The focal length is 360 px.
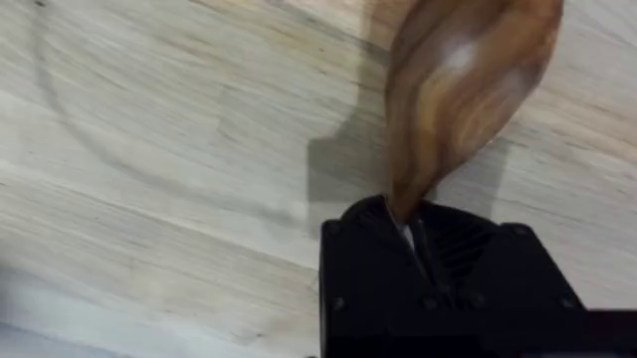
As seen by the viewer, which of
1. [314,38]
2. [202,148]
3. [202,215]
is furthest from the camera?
[202,215]

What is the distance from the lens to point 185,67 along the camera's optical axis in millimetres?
174

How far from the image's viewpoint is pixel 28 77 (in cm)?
17.7

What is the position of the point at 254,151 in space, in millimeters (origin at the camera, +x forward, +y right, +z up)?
(194, -33, 17)

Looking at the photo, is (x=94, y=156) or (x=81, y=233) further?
(x=81, y=233)

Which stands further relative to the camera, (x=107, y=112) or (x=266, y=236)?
(x=266, y=236)

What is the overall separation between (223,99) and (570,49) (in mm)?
166

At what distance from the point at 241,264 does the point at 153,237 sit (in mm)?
56

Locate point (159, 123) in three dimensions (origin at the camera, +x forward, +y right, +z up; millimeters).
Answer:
(188, -81, 31)

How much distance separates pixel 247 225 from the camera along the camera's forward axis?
218 millimetres

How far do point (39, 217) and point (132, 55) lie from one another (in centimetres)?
12.2

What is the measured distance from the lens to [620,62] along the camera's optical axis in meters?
0.170

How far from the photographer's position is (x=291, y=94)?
0.589 feet

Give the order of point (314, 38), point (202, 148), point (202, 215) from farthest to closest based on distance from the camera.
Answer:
point (202, 215) → point (202, 148) → point (314, 38)

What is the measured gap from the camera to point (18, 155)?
0.649 ft

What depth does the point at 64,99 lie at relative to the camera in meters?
0.183

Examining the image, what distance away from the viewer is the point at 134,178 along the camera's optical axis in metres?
0.203

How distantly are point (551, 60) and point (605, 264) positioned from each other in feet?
0.463

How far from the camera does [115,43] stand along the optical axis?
169mm

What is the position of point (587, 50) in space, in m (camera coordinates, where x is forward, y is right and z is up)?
(0.167, 0.126, 0.061)

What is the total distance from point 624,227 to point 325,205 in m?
0.176

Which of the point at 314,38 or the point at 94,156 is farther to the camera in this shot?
the point at 94,156

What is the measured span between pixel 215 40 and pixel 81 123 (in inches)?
3.38
